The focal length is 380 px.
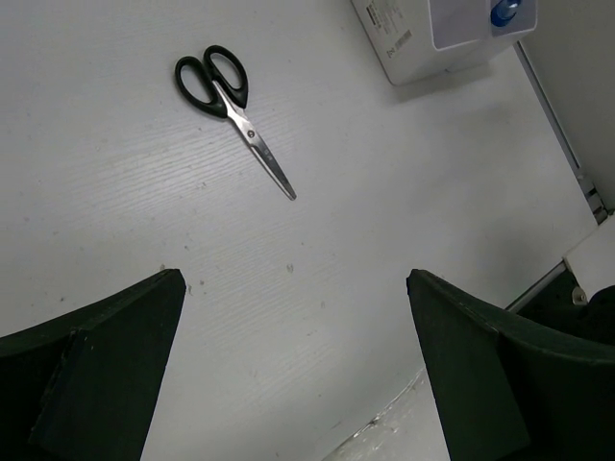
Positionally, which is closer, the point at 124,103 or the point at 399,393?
the point at 124,103

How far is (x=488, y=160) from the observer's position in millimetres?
477

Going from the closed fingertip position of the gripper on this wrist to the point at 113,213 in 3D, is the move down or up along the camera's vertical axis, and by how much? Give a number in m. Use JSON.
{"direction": "up", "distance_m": 0.033}

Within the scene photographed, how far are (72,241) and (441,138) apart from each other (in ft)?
1.295

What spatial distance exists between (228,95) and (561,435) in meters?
0.344

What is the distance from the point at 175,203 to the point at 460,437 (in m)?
0.271

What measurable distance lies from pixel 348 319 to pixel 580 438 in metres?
0.297

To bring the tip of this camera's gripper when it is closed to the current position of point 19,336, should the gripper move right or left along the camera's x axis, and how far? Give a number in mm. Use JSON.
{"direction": "left", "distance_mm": 58}

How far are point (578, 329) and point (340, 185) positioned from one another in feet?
0.911

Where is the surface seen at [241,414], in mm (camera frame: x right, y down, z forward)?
(-55, 143, 300)

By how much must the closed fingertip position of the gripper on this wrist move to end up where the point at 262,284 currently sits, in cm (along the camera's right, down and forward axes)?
(-3.5, 2.6, 17.8)

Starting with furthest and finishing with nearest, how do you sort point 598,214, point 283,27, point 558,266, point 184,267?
point 598,214 → point 558,266 → point 283,27 → point 184,267

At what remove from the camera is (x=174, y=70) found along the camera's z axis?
0.330 meters

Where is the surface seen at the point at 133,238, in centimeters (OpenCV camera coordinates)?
(-13.8, 0.2, 29.2)

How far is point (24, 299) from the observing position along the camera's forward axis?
257 millimetres

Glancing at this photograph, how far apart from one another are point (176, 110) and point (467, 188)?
1.101 ft

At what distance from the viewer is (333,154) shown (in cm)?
38.3

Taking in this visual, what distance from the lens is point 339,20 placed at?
418 mm

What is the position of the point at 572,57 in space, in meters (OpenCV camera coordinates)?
(0.397, -0.271, 0.563)

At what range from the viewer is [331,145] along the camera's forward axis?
0.383 m

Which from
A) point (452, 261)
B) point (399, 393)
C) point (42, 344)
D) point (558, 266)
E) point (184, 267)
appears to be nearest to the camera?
point (42, 344)

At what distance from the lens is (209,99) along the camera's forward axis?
338 mm

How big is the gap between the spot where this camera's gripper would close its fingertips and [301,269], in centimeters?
19.6

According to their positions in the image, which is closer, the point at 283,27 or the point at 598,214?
the point at 283,27

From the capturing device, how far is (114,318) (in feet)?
0.321

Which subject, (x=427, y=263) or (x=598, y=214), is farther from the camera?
(x=598, y=214)

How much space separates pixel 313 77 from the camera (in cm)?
39.0
